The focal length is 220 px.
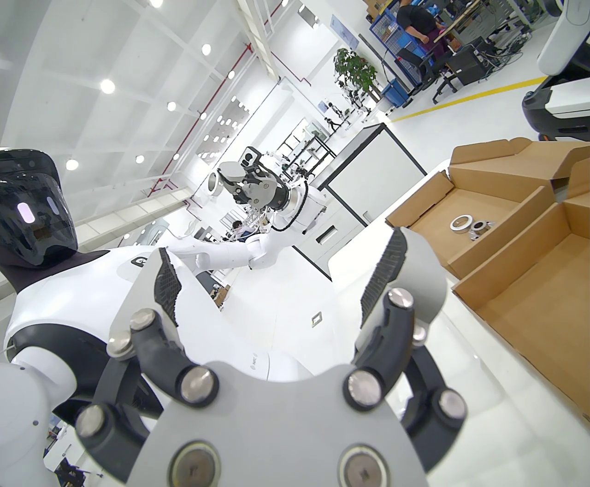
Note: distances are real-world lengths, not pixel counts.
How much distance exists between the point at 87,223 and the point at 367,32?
6681 mm

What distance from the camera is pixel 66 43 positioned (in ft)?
7.86

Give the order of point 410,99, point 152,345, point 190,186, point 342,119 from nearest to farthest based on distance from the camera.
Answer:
point 152,345 → point 410,99 → point 342,119 → point 190,186

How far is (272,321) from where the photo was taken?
2.83 meters

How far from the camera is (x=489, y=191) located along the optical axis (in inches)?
19.43

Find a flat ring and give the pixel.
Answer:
(461, 223)

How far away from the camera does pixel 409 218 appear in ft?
2.17

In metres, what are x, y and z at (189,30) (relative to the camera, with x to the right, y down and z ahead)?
(-1.593, -3.584, 3.607)

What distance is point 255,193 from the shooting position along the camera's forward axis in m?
0.45

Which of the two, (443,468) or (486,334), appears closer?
(443,468)

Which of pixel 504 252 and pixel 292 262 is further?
pixel 292 262

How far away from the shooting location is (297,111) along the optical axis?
5.43 metres

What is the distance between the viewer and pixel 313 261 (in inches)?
47.37

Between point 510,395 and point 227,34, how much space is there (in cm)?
609.1

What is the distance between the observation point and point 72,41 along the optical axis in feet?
7.98

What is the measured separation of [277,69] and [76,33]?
4051mm

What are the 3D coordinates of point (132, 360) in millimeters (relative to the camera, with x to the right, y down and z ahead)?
(-49, 40, 70)

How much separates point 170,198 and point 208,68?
312.4 cm
